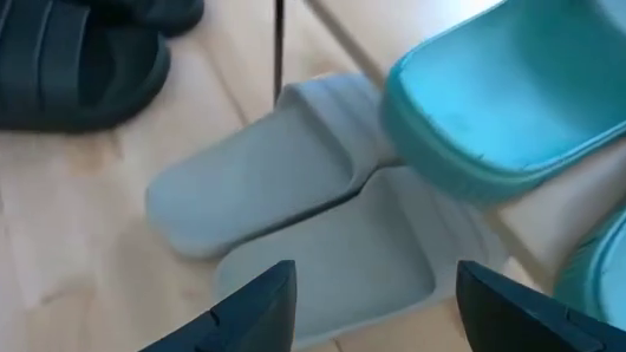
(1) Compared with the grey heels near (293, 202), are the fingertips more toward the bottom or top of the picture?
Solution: The fingertips are closer to the bottom edge than the grey heels near (293, 202).
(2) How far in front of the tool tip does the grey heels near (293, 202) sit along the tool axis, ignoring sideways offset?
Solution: 17.3 centimeters or so.
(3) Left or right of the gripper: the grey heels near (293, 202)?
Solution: That's left.
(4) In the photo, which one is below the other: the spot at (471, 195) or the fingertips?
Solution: The fingertips appear below the spot at (471, 195) in the photo.
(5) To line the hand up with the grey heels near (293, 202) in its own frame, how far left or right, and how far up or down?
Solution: You'd move 5.3 centimeters to the left and 3.7 centimeters down.
